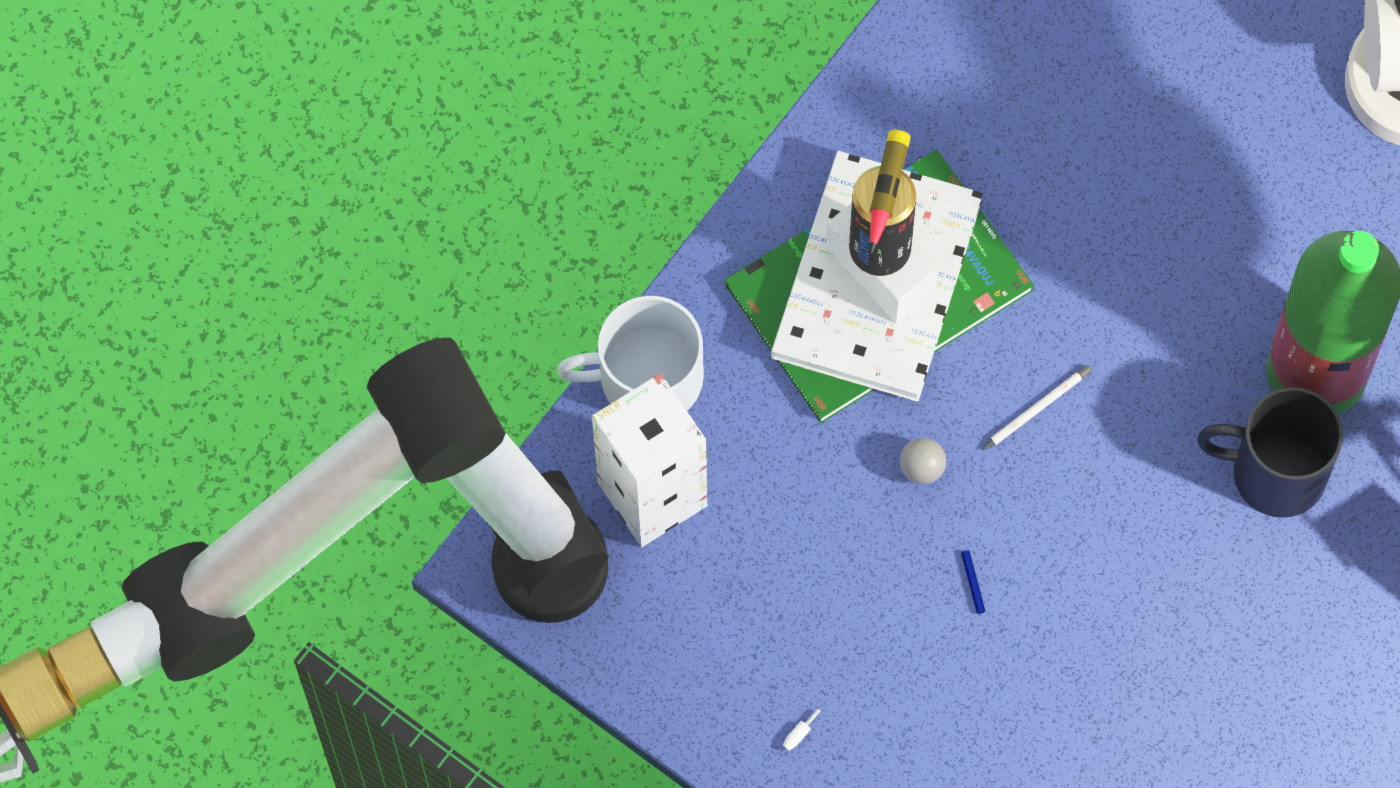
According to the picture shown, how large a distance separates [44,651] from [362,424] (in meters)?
0.33

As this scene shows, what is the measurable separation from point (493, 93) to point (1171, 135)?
44.78 inches

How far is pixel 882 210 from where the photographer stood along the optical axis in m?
4.07

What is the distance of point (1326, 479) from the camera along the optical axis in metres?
4.19

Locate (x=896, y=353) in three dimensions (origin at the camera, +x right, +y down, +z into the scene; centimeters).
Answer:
(16.9, -3.5, 425.9)

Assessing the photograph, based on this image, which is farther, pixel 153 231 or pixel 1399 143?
pixel 153 231

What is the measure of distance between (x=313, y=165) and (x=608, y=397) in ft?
3.54

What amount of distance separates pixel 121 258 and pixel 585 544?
1.27 meters

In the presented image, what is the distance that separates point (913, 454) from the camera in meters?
4.23

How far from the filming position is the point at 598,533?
4211 millimetres

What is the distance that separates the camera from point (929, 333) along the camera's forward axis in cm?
426.4

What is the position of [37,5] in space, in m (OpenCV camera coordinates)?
(-0.711, -0.417, 5.330)

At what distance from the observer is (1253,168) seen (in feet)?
14.26

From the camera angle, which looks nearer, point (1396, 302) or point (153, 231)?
point (1396, 302)

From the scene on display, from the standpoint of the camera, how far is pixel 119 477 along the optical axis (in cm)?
516.5

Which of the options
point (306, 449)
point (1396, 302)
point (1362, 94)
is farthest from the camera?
point (306, 449)

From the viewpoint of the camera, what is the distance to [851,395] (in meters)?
4.27
